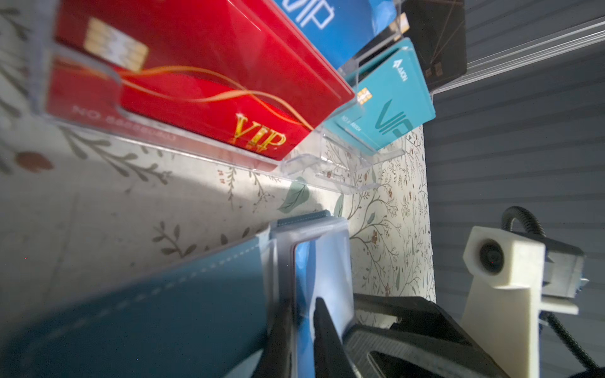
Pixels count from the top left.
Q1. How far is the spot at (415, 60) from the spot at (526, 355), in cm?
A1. They're about 16.1 cm apart.

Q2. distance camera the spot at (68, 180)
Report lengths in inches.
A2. Roughly 2.5 in from the viewpoint.

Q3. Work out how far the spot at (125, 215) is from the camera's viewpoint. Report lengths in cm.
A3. I'd say 7.4 cm.

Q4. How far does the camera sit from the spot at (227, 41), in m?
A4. The spot at (227, 41) sits about 0.061 m away.

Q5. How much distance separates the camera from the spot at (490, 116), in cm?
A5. Its depth is about 56.7 cm.

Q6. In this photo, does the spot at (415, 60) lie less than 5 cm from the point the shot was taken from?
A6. No

